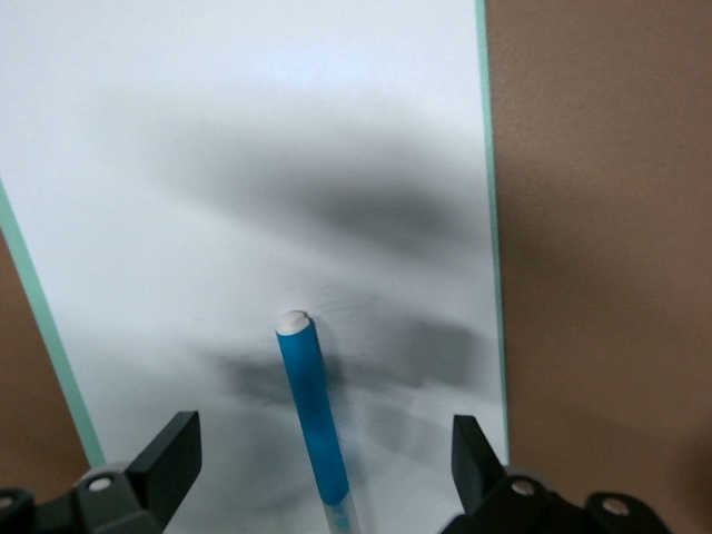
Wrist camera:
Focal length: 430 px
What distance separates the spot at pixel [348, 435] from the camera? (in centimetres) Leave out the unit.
21.3
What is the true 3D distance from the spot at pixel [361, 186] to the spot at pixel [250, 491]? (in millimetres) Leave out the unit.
171
